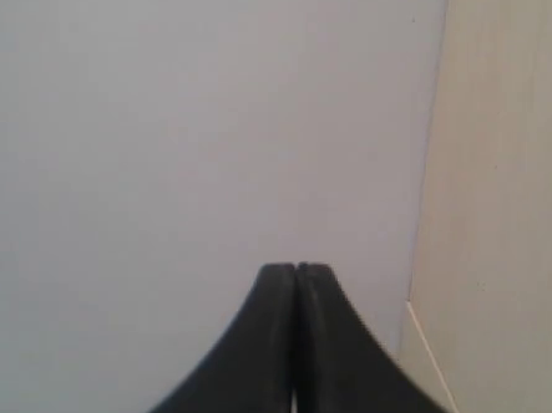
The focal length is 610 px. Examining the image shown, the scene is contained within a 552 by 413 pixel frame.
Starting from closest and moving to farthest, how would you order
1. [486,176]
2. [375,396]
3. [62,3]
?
[375,396]
[486,176]
[62,3]

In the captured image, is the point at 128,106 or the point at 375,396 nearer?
the point at 375,396

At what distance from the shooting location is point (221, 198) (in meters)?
0.685

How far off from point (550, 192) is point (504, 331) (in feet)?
0.446

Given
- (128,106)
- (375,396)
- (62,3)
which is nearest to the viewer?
(375,396)

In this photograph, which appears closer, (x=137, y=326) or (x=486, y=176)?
(x=486, y=176)

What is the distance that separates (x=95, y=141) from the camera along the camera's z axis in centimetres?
64.0

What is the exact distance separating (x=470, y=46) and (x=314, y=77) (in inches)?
6.35

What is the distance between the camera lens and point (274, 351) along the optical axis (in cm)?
8.6

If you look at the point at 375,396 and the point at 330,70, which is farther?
the point at 330,70

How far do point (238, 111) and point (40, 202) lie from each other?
23.0cm

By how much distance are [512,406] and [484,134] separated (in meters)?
0.222

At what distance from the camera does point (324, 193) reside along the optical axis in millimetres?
697

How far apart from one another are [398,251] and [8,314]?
0.450 metres

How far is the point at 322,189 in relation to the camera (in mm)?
695

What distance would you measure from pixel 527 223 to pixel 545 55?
0.409 feet

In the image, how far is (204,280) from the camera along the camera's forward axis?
72.7cm

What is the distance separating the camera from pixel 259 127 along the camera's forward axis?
0.654m

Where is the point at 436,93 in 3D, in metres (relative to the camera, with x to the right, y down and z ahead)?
(0.177, -0.124, 0.661)

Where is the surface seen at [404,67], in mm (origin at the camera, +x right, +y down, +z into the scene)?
(138, -149, 645)

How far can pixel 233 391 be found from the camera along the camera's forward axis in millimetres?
76

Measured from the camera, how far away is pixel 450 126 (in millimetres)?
621

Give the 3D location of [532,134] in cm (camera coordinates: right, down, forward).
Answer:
(19.1, -5.3, 44.9)
